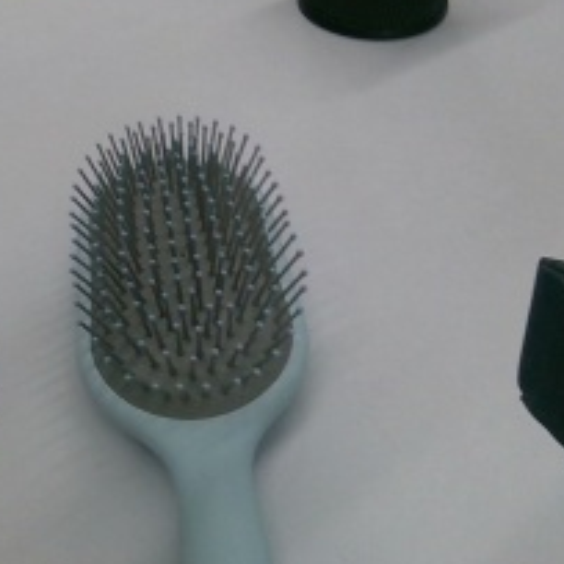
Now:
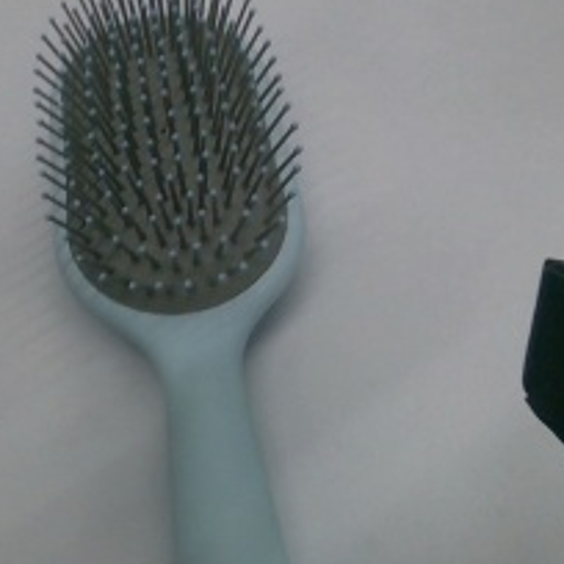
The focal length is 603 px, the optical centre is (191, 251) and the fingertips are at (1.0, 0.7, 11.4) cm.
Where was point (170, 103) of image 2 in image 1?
[190, 229]
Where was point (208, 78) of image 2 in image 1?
[224, 210]
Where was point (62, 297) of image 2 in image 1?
[79, 403]
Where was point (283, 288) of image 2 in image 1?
[289, 400]
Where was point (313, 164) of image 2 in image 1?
[314, 291]
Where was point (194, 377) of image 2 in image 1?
[206, 480]
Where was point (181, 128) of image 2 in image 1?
[200, 250]
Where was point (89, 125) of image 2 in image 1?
[121, 244]
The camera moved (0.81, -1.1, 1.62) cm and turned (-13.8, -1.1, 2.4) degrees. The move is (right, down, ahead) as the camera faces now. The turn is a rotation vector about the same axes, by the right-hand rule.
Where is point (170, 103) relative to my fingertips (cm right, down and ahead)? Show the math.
Same point in image 1: (190, 229)
Lens distortion: small
Without the rotation = (190, 229) rotated by (13.8, 1.1, -2.4) degrees = (198, 79)
Disparity in x = 198 - 170 = 28 px
Pixels from centre = 198 - 191 = 7 px
Depth = (focal length * move right - pixels from centre * move ahead) / disparity = (603 * 0.81 - 7 * 1.62) / 28 = (488.43 - 11.34) / 28 = 477.09 / 28 = 17.0 cm
Right of the camera = (x - centre x) * depth / focal length = (170 - 191) * 17.0 / 603 = -0.6 cm
Down from the camera = (y - centre y) * depth / focal length = (103 - 251) * 17.0 / 603 = -4.2 cm
Offset = (right, down, depth) - fingertips = (-0.6, -4.2, 17.0) - (1.0, 0.7, 11.4) = (-1.6, -4.9, 5.6) cm
Between the fingers? no
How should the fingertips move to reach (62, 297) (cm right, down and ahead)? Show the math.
Same point in image 1: (79, 403)
Lens distortion: small
Without the rotation = (79, 403) rotated by (13.8, 1.1, -2.4) degrees = (98, 259)
Disparity in y = 259 - 297 = -38 px
Pixels from centre = 259 - 251 = 8 px
Depth = (focal length * move down - pixels from centre * move ahead) / disparity = (603 * (-1.1) - 8 * 1.62) / (-38) = (-663.3 - 12.96) / (-38) = -676.26 / (-38) = 17.8 cm
Right of the camera = (x - centre x) * depth / focal length = (62 - 191) * 17.8 / 603 = -3.8 cm
Down from the camera = (y - centre y) * depth / focal length = (297 - 251) * 17.8 / 603 = 1.4 cm
Offset = (right, down, depth) - fingertips = (-3.8, 1.4, 17.8) - (1.0, 0.7, 11.4) = (-4.8, 0.7, 6.4) cm
Between the fingers? no
